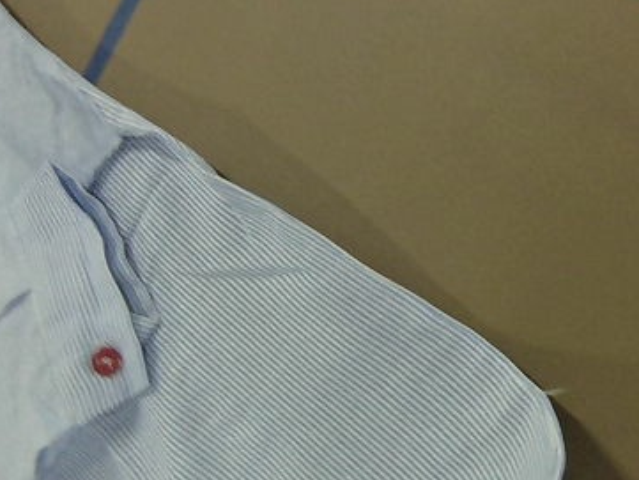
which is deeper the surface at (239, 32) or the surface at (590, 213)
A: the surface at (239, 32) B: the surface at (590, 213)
A
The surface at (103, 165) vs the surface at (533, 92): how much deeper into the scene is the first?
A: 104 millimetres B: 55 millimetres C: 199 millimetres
B
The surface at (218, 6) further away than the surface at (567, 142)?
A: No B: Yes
B
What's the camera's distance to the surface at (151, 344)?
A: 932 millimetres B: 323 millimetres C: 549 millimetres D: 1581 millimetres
B
